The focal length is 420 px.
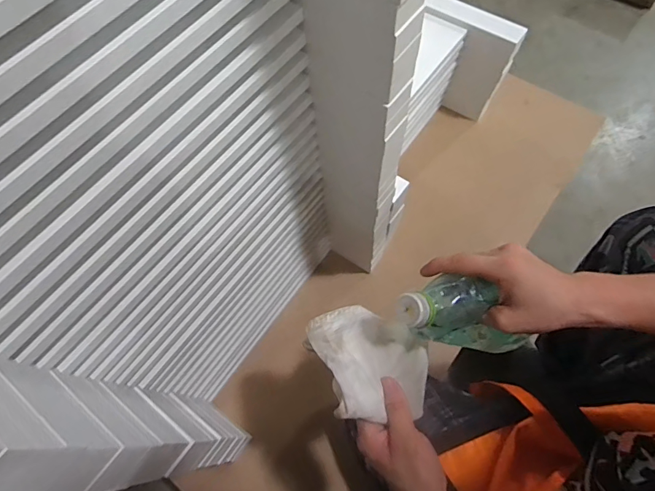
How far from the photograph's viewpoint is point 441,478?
1.240ft

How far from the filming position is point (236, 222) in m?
0.493

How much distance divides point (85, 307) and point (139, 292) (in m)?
0.070

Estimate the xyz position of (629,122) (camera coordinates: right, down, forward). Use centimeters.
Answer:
(81.3, -33.2, 112.8)

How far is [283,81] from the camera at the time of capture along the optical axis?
0.414m

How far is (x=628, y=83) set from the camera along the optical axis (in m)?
1.162

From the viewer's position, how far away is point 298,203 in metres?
0.592

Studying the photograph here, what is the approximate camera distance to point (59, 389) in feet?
1.100

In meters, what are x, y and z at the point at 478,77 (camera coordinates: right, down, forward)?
(0.312, -0.347, 0.866)

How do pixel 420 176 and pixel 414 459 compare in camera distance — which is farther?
pixel 420 176

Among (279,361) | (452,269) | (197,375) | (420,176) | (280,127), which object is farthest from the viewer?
(420,176)

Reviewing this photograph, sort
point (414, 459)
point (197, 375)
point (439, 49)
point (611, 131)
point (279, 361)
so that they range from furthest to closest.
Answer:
point (611, 131)
point (439, 49)
point (279, 361)
point (197, 375)
point (414, 459)

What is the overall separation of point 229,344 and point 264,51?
0.472 metres

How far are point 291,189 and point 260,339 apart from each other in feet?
1.108

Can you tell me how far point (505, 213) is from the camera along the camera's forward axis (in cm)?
89.5

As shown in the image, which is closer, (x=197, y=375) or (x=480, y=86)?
(x=197, y=375)

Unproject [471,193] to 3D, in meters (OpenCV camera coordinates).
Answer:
(0.322, -0.117, 0.936)

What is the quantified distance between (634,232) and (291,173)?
42.2 centimetres

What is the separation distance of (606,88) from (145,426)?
135.0 centimetres

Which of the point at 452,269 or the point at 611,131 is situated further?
the point at 611,131

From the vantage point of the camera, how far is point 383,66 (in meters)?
0.364

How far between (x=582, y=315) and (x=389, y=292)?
18.61 inches

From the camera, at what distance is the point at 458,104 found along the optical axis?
0.946 m
